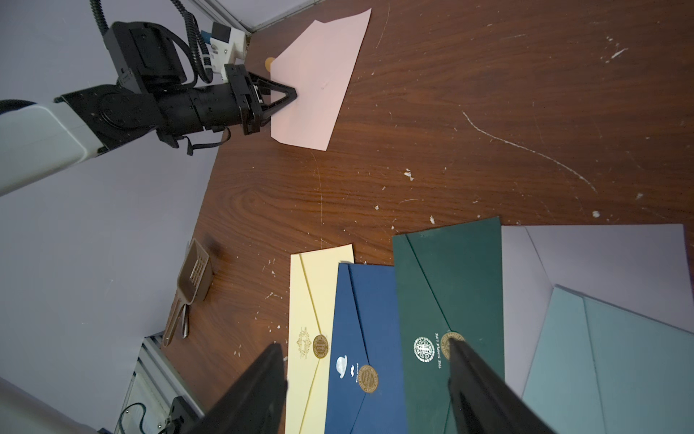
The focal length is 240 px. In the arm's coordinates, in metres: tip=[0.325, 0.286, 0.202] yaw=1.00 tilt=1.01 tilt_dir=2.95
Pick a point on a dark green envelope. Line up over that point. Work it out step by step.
Dark green envelope: pixel (446, 259)
Spot straight below the gripper: (451, 346)
Error right in the picture ≈ 0.008 m, ignoring height (the point only appears left of the landing spot because of the viewpoint)
Error up in the picture ≈ 0.078 m
Picture right, in the arm's axes = (cos(yaw), sin(yaw)) = (cos(1.00), sin(1.00)) = (0.540, 0.841)
Picture up, in the arm's axes = (-sin(yaw), cos(yaw)) = (-0.841, 0.540)
Move = error right × picture right + error up × picture up = 0.008 × (0.540, 0.841) + 0.078 × (-0.841, 0.540) = (-0.061, 0.049) m
Target = tip + move = (0.325, 0.286) + (-0.061, 0.049) = (0.264, 0.335) m
Distance to move = √((-0.061)² + 0.049²) = 0.078 m
Lined up to begin with (within 0.02 m)? 0.078 ≥ 0.02, so no
